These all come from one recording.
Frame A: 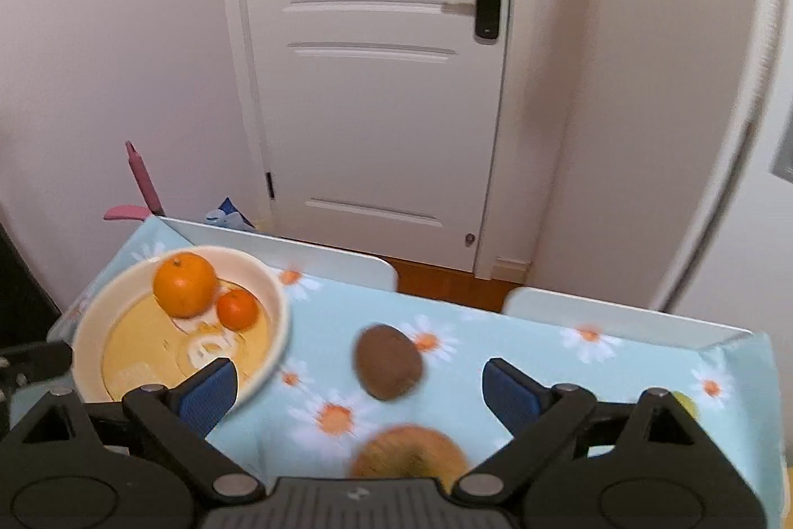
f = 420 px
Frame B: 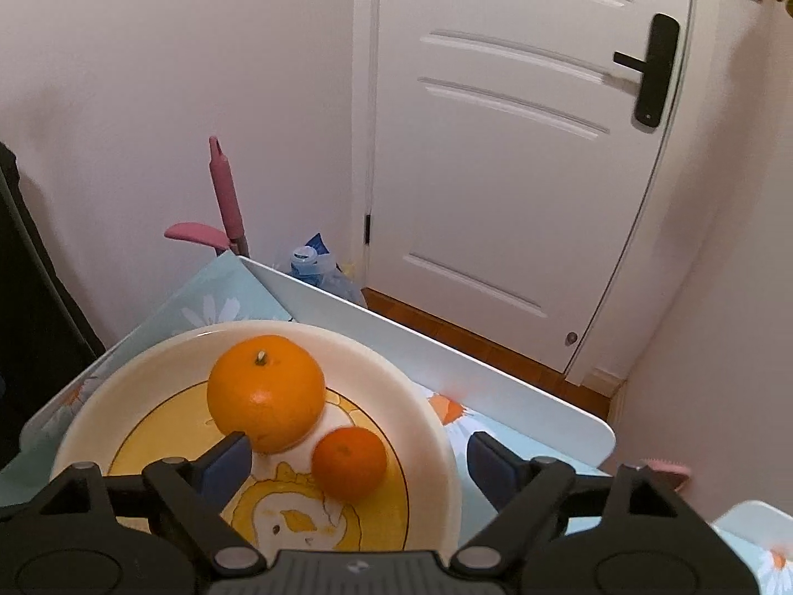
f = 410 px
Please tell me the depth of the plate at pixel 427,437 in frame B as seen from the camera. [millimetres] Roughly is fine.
Approx. 192 mm.
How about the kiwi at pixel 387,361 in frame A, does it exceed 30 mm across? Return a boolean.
True
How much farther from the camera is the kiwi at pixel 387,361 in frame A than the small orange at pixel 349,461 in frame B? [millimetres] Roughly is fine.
120 mm.
